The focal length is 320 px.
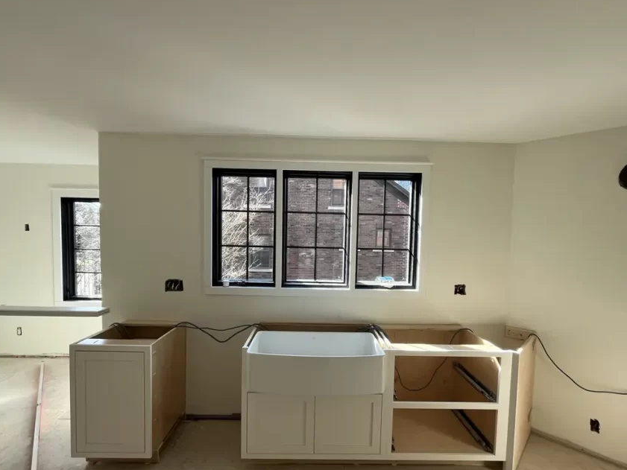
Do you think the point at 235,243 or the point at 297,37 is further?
the point at 235,243

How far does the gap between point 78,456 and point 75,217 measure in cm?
279

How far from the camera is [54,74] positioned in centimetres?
160

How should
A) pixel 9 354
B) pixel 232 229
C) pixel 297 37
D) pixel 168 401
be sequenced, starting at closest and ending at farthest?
pixel 297 37 < pixel 168 401 < pixel 232 229 < pixel 9 354

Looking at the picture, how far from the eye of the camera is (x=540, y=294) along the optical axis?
8.02 feet

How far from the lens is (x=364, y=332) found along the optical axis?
95.1 inches

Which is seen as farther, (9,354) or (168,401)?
(9,354)

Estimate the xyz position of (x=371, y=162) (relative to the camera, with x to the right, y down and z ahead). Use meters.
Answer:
(0.46, -0.57, 2.58)

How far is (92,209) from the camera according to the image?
12.5 feet

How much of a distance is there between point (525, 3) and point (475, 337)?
6.60 feet

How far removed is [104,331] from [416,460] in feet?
7.69

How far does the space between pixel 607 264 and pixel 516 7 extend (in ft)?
6.49

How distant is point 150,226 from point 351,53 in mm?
2012

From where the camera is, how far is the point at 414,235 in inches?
106

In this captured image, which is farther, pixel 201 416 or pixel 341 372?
pixel 201 416

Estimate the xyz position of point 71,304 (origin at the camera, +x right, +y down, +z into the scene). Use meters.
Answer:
(-2.78, 0.81, 3.69)

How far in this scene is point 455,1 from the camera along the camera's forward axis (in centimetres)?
105

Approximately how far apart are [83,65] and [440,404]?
2668mm

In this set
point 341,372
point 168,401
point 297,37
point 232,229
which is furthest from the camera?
point 232,229

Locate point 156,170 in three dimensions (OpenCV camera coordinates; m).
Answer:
(-1.23, -0.49, 2.57)

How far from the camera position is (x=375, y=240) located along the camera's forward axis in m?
2.71

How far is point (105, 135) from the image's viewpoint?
8.35 feet

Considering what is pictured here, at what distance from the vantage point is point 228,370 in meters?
2.56
